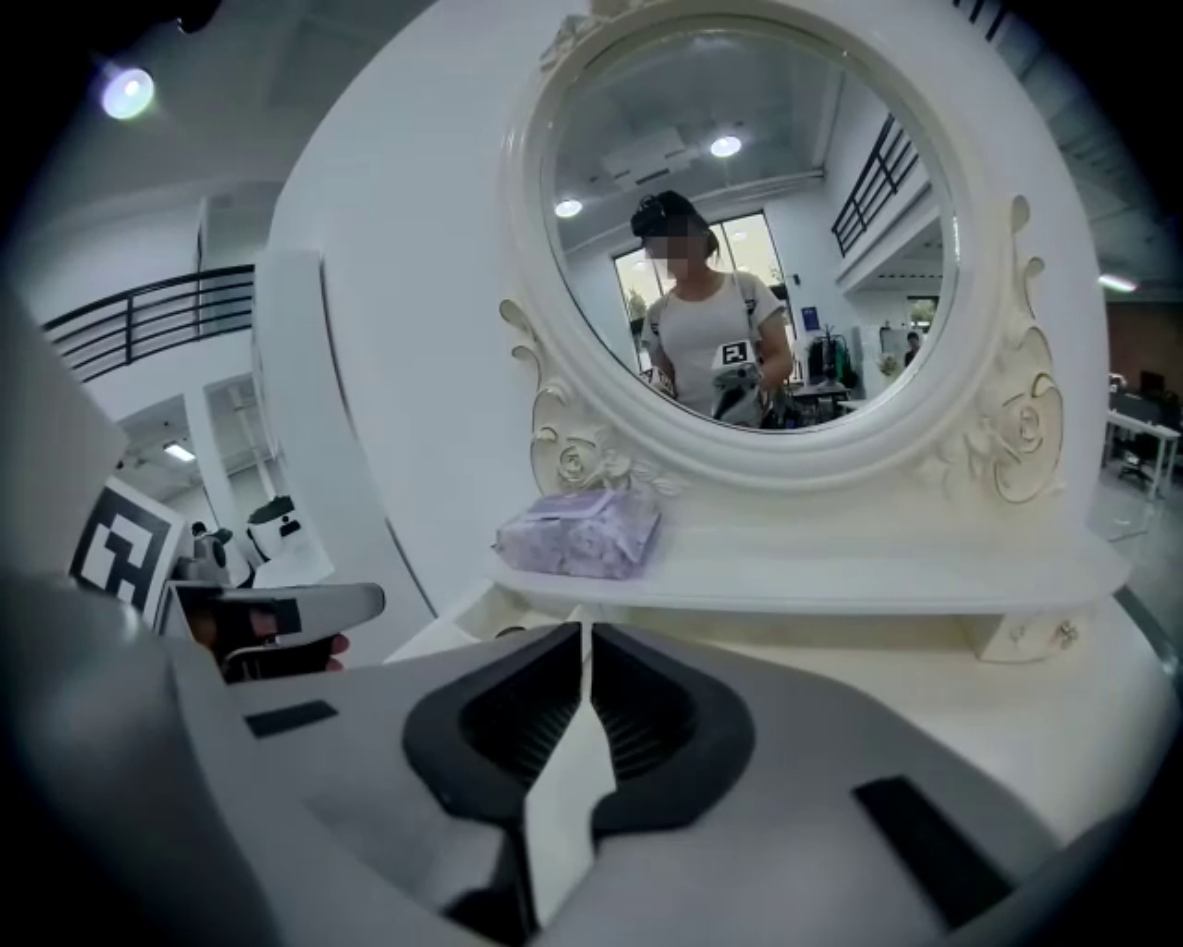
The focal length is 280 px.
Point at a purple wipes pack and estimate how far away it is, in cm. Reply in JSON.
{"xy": [579, 533], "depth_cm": 25.2}
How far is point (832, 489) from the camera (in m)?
0.219
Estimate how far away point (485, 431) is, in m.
0.473
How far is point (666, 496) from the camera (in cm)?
31.8
